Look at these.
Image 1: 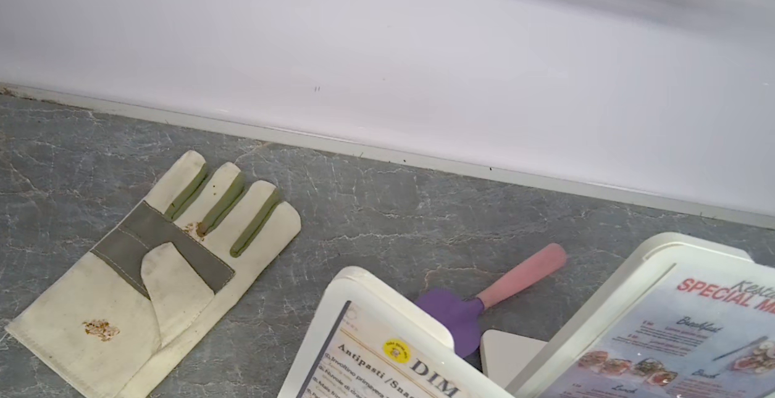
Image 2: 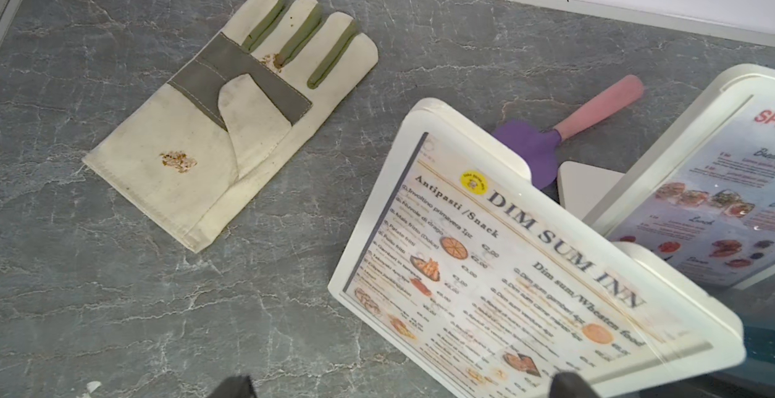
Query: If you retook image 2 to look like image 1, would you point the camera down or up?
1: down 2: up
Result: 2
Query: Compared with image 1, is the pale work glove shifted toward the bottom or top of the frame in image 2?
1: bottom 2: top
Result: 2
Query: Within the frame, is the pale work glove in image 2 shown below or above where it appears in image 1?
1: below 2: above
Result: 2
